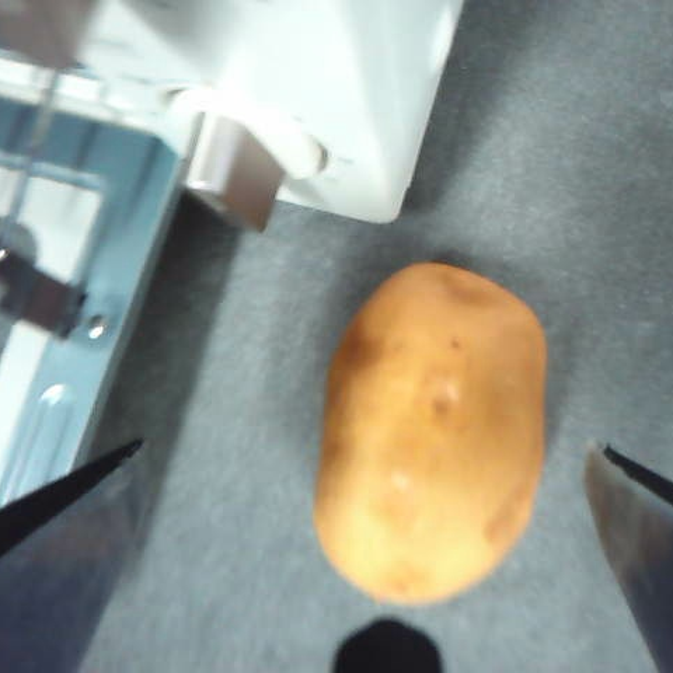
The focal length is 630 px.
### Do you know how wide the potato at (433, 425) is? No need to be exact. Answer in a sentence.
In reality, the potato at (433, 425) is 6 centimetres wide.

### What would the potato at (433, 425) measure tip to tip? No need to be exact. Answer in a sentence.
The object referred to as the potato at (433, 425) is roughly 9 centimetres long.

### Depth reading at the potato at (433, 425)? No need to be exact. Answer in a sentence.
The camera depth at the potato at (433, 425) is 16 centimetres.

